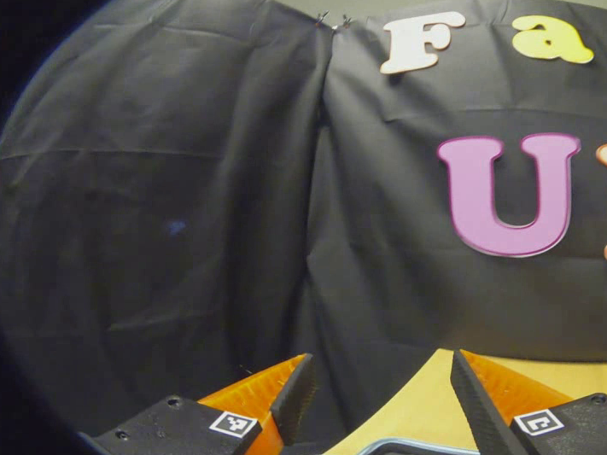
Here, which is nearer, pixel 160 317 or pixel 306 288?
pixel 160 317

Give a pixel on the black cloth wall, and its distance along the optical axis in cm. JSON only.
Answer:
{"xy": [179, 210], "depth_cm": 59.8}

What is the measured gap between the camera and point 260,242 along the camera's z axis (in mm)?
729

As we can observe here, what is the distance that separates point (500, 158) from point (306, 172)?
1.638ft

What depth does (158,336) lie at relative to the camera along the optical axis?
553mm

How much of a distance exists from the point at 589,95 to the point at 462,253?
498mm

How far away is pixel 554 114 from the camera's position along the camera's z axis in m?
0.31

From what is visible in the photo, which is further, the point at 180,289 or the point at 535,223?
the point at 180,289

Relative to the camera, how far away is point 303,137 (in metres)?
0.72

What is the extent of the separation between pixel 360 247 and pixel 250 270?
29.9cm

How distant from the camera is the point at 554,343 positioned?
0.34m

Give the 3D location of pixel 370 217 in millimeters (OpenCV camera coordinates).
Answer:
(158, -28, 631)

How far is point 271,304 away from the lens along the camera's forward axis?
749mm

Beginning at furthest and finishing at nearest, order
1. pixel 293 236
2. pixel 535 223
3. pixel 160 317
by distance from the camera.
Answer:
1. pixel 293 236
2. pixel 160 317
3. pixel 535 223

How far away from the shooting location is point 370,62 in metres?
0.60

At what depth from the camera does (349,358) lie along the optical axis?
0.77 m

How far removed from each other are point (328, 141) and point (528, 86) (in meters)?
0.52

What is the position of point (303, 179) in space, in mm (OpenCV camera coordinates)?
(-4, -149, 749)
